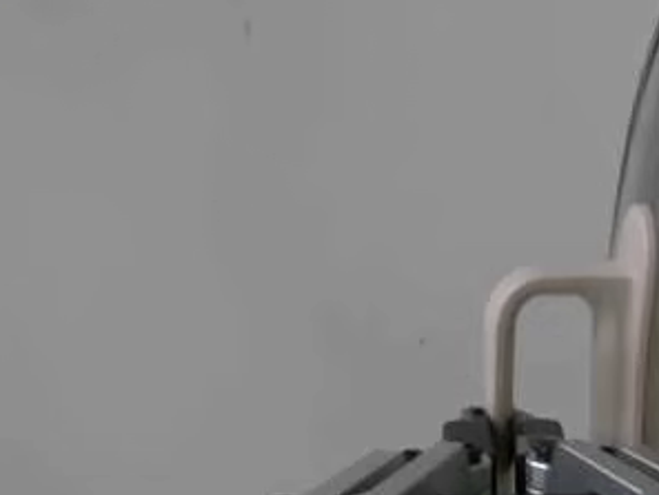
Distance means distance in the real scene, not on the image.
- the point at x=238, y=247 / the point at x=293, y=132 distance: 10 cm
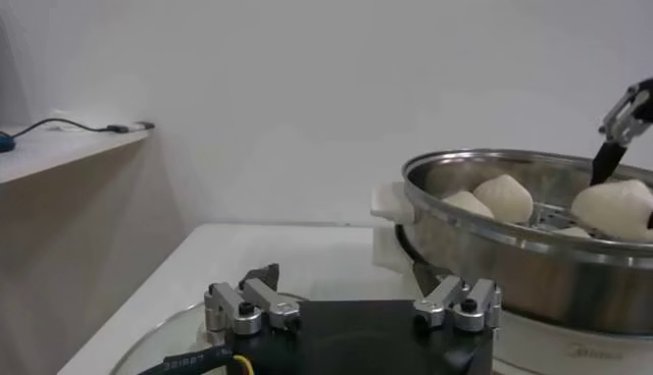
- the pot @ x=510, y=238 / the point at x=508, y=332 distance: 9 cm
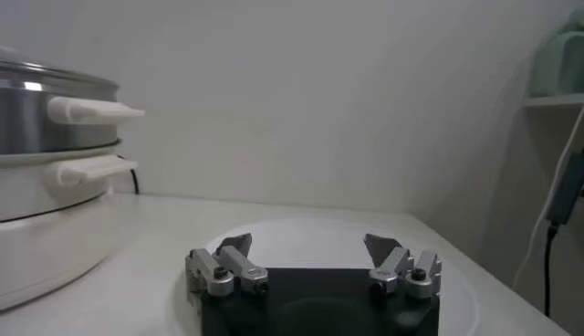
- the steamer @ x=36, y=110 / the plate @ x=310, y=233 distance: 37 cm
